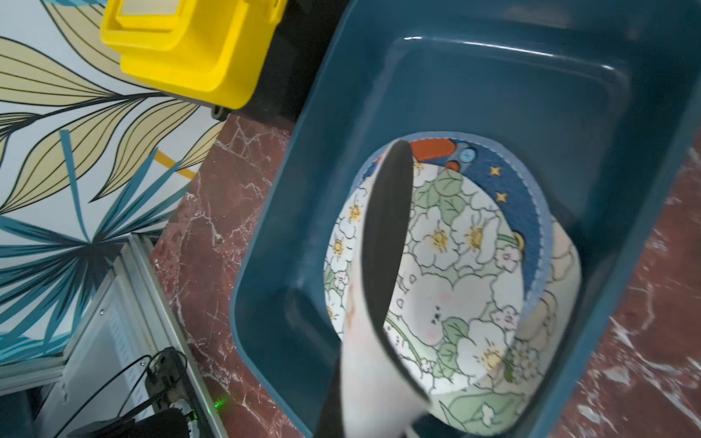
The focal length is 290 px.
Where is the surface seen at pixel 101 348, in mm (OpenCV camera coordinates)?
(-426, 206, 524)

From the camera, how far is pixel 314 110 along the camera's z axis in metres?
0.270

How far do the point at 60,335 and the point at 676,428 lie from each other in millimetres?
836

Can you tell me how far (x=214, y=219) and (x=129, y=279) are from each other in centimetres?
22.4

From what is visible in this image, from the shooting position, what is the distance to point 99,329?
53.3 cm

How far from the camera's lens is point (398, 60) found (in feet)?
0.972

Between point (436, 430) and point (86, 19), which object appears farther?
point (86, 19)

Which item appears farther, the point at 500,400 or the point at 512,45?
the point at 512,45

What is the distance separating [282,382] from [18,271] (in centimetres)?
47.9

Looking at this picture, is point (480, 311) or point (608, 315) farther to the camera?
point (480, 311)

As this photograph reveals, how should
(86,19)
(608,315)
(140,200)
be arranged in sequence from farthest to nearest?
(140,200)
(86,19)
(608,315)

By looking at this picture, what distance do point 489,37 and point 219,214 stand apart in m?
0.378

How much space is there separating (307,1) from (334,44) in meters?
0.039

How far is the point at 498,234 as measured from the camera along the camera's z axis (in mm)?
217

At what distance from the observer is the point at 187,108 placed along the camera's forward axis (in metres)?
0.458

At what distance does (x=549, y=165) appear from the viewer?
0.739 ft

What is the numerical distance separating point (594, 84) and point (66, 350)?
879mm

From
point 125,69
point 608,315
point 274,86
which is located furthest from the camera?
point 125,69

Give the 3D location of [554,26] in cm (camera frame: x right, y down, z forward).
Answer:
(15.2, -13.4, 21.1)

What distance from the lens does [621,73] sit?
0.667 feet

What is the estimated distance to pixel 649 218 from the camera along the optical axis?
146mm

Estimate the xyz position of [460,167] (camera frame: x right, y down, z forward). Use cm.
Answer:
(9.2, -4.1, 24.5)

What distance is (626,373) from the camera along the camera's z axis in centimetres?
20.0
